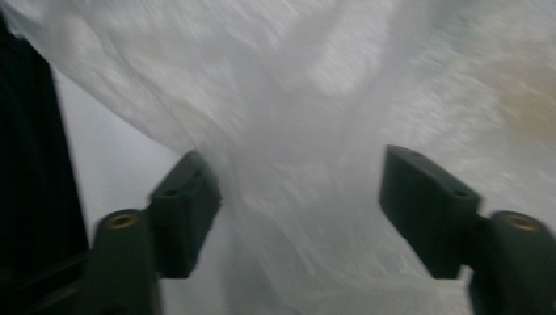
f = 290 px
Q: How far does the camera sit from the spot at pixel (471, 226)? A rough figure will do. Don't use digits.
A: seven centimetres
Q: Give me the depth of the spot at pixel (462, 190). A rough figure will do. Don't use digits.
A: seven centimetres
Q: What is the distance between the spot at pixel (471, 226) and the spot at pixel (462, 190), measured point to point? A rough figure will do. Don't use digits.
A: one centimetre
